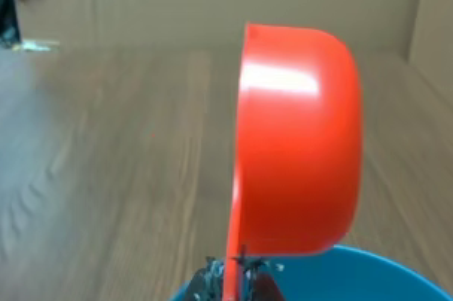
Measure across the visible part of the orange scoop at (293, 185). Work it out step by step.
Physical size ≈ 2.9 cm
Endpoints: (234, 181), (356, 191)
Size in pixels = √((356 - 234)² + (191 - 181)²) = 122 px
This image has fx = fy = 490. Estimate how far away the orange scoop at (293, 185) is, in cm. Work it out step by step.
Depth = focal length × physical size / size in pixels = 490 × 2.9 / 122 = 11.6 cm
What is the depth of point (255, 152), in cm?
10.5
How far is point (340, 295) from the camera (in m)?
0.29
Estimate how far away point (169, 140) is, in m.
0.63
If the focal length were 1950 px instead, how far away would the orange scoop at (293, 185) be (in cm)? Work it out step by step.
Depth = focal length × physical size / size in pixels = 1950 × 2.9 / 122 = 46.4 cm
